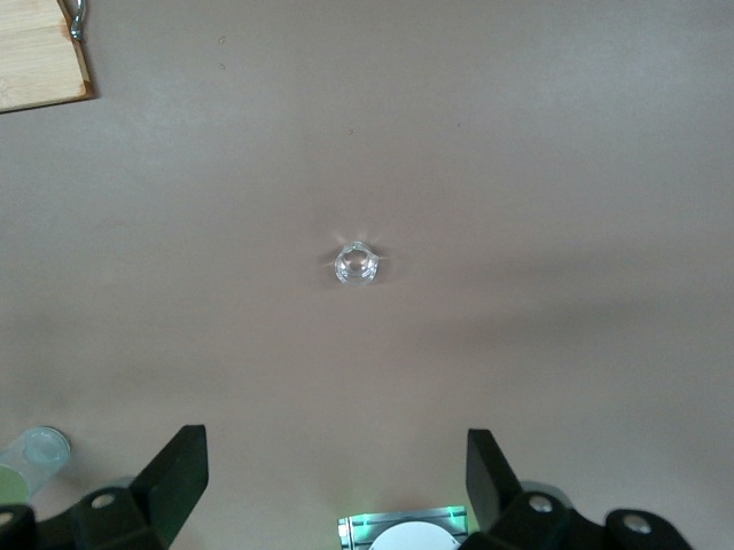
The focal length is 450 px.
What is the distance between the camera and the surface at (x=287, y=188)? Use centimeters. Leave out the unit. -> 55.3
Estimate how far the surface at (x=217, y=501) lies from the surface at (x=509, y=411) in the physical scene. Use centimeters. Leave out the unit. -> 45.4
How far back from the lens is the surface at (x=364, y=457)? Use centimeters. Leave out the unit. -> 64.9
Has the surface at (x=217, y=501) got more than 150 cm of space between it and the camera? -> no
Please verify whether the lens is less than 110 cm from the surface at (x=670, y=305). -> yes
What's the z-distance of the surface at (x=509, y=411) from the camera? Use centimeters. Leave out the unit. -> 63.6
